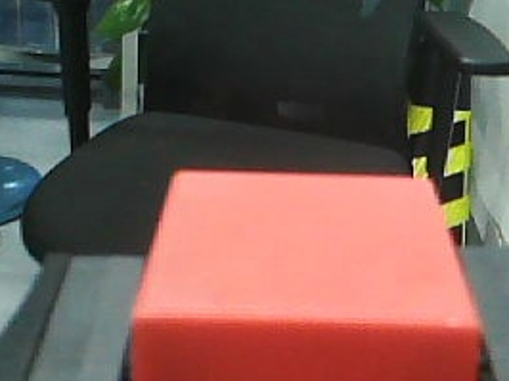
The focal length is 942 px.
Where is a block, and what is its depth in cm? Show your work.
Location: (307, 347)
Edges: (129, 358), (481, 358)
Size in pixels = 481 - 129 = 352 px
Physical size: about 3.0 cm
Distance from the camera = focal length * physical size / size in pixels = 942 * 3.0 / 352 = 8.0 cm
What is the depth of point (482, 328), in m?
0.083
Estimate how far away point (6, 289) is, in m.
1.815
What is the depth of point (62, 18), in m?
1.336
